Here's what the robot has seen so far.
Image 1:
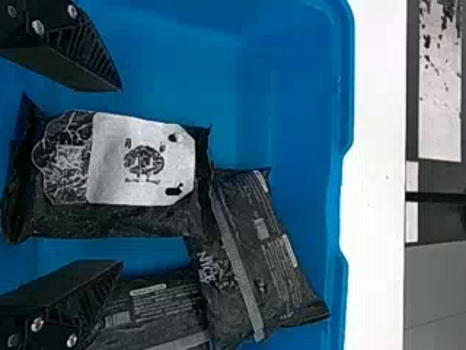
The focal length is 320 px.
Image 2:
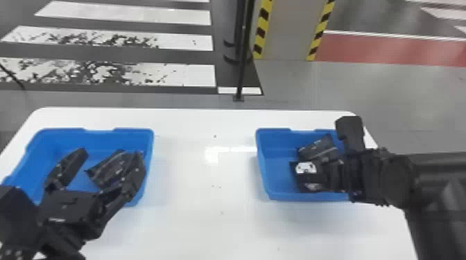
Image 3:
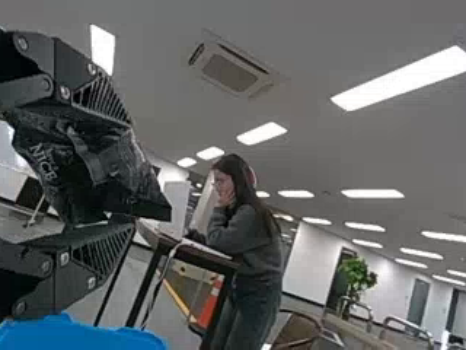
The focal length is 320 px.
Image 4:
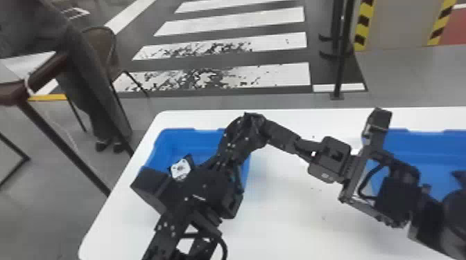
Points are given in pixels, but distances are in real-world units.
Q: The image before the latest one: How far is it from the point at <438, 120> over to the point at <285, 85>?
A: 1470 mm
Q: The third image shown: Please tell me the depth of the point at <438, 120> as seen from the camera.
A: 2894 mm
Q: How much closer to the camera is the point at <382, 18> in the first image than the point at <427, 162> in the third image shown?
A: 3389 mm
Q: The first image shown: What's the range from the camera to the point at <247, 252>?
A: 215 mm
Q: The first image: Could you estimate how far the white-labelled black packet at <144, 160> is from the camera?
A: 200 mm
